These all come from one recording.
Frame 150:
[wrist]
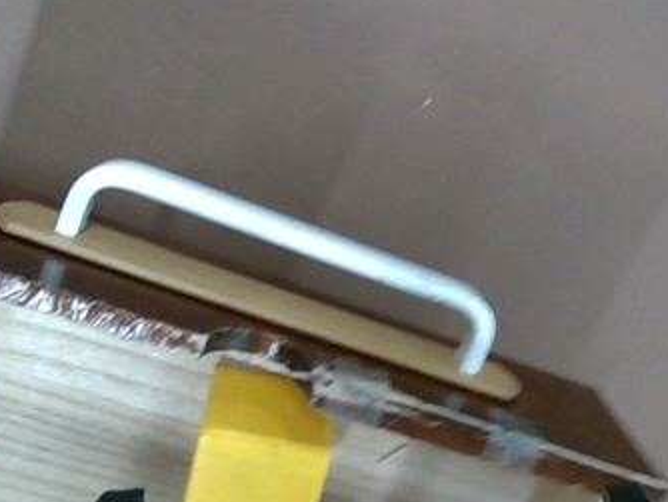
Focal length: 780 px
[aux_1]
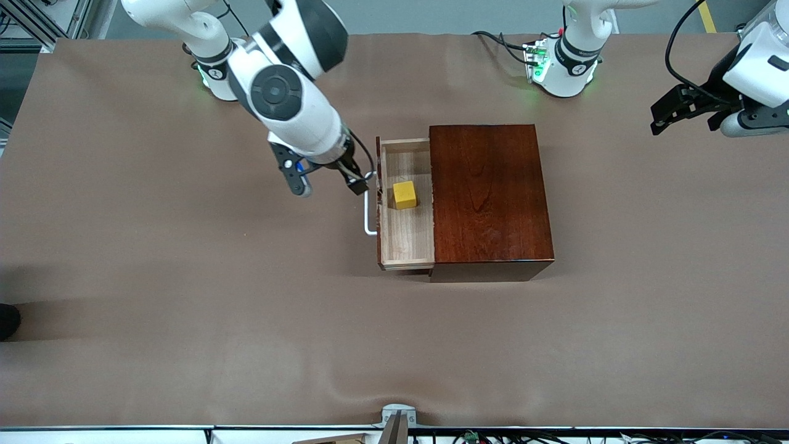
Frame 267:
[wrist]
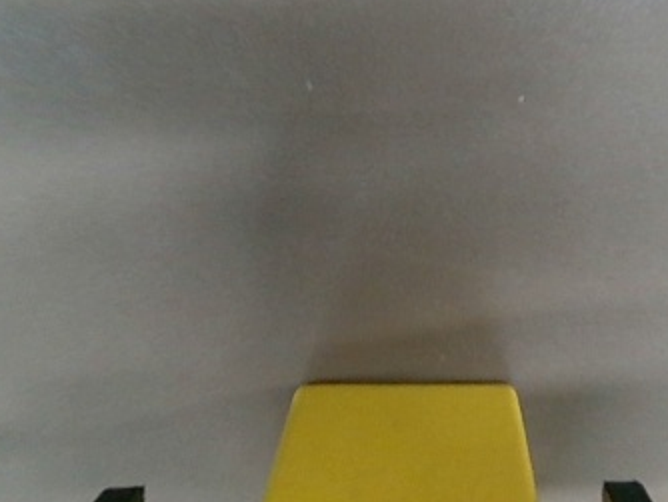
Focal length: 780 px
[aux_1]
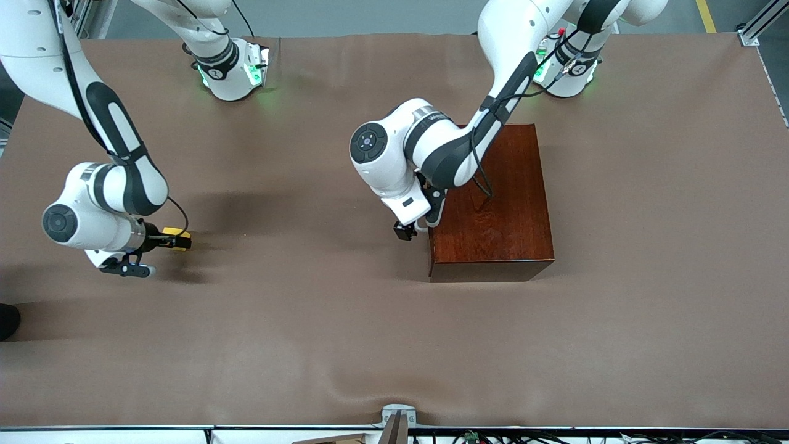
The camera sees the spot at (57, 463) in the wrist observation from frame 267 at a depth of 194 millimetres.
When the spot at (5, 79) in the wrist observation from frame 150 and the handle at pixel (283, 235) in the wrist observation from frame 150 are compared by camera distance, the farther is the spot at (5, 79) in the wrist observation from frame 150.
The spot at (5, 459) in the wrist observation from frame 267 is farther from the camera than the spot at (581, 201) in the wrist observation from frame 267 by 41 millimetres.
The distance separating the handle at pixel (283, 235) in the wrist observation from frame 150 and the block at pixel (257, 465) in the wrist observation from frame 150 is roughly 87 millimetres.
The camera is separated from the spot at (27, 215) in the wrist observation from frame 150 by 287 millimetres.
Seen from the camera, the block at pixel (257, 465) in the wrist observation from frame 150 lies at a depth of 297 millimetres.
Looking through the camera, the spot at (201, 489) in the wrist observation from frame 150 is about 300 millimetres away.
